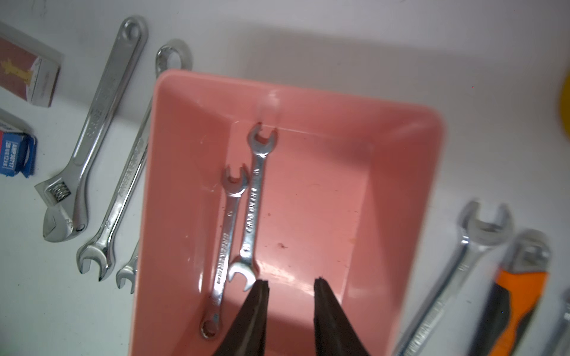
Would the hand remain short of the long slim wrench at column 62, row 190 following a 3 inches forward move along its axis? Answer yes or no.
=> yes
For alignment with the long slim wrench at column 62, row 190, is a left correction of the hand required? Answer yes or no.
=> yes
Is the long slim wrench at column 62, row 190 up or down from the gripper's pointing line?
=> down
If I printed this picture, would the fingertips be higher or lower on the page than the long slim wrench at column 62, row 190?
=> lower
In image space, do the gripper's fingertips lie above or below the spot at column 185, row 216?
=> below
